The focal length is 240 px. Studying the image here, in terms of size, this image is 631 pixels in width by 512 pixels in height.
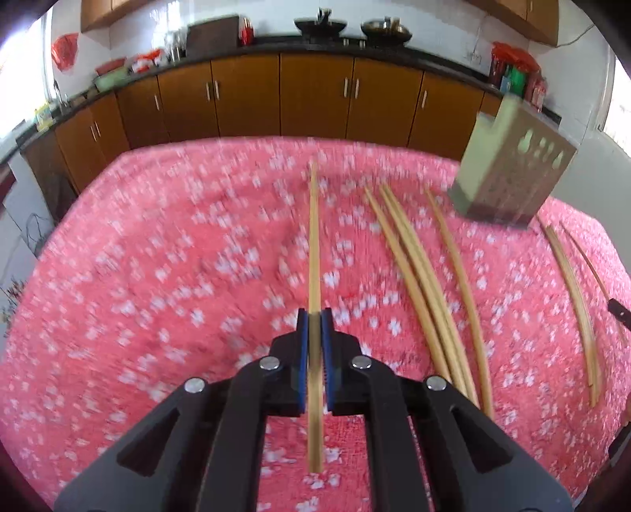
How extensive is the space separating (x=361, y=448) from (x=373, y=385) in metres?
0.08

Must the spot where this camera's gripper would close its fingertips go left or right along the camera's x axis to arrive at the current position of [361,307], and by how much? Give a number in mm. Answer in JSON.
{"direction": "right", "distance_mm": 32}

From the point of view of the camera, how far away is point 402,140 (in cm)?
127.8

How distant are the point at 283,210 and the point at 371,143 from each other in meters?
1.33

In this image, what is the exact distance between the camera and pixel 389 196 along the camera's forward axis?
237 millimetres

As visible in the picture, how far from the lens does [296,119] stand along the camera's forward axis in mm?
1222

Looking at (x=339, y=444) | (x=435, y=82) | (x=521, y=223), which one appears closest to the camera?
(x=339, y=444)

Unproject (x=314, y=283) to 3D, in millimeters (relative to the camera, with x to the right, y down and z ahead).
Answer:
(0, 16, 147)

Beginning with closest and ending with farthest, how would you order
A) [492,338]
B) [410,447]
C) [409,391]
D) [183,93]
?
[410,447] < [409,391] < [492,338] < [183,93]

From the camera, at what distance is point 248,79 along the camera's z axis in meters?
1.02

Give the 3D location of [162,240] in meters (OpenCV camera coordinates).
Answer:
(-0.134, -0.014, 0.184)

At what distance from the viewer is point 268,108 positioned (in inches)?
45.90

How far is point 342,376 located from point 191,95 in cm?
158.1

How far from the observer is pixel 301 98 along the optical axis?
1.12m

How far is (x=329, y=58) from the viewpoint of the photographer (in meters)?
0.94

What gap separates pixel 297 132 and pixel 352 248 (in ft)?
4.34

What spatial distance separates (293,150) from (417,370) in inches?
11.01

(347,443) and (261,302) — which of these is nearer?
(347,443)

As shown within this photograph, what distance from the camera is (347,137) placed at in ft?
4.27

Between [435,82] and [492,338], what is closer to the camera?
[492,338]

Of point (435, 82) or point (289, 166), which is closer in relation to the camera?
point (289, 166)

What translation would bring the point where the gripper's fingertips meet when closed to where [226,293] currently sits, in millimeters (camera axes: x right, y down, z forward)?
(-60, -10, 27)

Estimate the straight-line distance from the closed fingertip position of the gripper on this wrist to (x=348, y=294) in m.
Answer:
0.04

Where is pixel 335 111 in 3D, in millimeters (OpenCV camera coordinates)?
(116, -813, 1177)

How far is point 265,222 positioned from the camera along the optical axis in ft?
0.67

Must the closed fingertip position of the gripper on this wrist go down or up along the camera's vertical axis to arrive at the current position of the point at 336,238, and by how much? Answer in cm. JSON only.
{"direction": "up", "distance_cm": 5.0}

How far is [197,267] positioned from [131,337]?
0.246 ft
